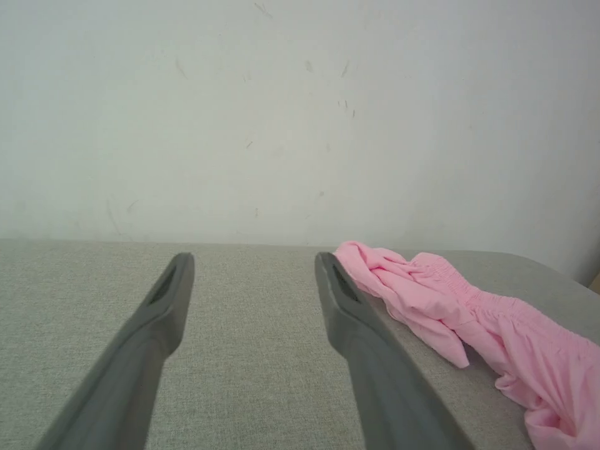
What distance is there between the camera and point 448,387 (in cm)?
26.7

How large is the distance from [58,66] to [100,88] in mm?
62

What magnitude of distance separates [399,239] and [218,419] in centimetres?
60.1

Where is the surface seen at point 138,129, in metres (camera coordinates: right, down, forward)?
(-0.258, -0.153, 0.466)

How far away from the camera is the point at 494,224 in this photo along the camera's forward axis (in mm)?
790

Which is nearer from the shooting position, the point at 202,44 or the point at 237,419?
the point at 237,419

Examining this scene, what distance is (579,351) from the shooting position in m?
0.249

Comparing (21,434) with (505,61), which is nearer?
(21,434)

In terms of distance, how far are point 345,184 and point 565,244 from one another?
71.3cm

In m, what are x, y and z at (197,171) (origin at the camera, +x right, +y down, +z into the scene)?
(-0.178, -0.093, 0.524)

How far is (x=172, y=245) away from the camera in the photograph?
0.417 metres

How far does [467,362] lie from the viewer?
0.938ft

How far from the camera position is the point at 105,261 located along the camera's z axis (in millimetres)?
342

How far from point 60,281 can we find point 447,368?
15.02 inches

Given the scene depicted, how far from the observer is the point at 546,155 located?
73.4cm

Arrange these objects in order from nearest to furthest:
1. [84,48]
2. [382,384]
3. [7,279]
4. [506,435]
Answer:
[382,384] < [506,435] < [7,279] < [84,48]

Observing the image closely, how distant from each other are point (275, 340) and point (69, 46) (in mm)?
480

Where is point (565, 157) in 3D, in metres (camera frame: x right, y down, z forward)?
(0.611, -0.156, 0.756)

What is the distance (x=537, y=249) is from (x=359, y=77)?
715mm

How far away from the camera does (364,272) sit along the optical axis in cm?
34.1

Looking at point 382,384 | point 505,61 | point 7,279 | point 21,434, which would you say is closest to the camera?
point 382,384

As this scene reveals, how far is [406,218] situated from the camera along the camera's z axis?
0.705 meters
